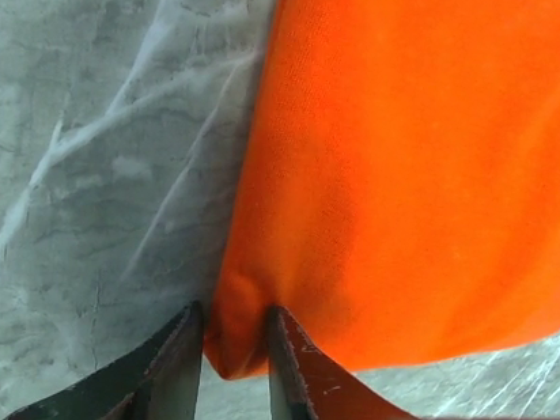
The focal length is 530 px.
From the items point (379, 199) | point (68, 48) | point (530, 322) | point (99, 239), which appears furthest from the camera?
point (530, 322)

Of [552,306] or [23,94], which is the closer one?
[23,94]

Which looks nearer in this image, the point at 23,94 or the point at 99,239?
the point at 23,94

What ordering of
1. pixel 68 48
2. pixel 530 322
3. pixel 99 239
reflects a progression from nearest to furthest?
pixel 68 48
pixel 99 239
pixel 530 322

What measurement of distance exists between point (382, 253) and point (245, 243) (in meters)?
0.04

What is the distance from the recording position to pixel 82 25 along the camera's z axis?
102mm

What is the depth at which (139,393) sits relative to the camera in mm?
82

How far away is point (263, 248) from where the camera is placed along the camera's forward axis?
0.456 ft

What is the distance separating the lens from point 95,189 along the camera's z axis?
0.12 m

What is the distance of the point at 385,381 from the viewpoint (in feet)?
0.68

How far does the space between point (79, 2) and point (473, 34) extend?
9.0 cm

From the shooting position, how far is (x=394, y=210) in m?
0.15

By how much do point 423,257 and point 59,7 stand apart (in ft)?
0.38

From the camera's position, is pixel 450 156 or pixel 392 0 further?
pixel 450 156

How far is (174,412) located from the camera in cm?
10.5

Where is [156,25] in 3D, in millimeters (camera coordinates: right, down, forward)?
(-25, -37, 108)

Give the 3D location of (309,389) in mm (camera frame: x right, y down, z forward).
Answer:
(5, 29, 85)

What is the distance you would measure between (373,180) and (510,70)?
0.04 metres

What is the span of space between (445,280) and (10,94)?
131 millimetres

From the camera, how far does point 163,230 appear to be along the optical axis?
0.13 m

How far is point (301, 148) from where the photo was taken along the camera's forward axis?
5.09 inches

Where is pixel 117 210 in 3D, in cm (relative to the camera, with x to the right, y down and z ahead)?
(-3.8, 0.0, 12.3)

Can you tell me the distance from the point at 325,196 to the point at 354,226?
1.3 cm
